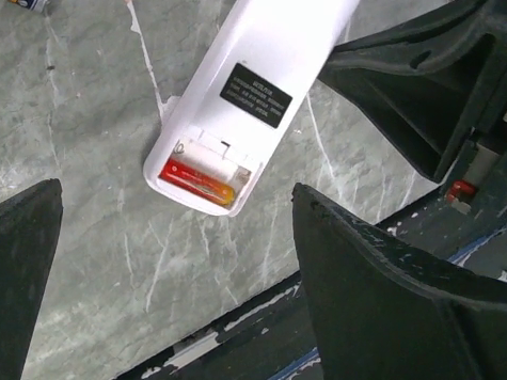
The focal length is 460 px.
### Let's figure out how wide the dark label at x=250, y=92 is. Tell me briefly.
Just about 0.7 inches.

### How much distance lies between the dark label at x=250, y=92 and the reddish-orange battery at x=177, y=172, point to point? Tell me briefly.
About 1.9 inches, straight-line.

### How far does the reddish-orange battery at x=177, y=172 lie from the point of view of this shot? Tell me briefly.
The reddish-orange battery at x=177, y=172 sits about 8.3 inches away.

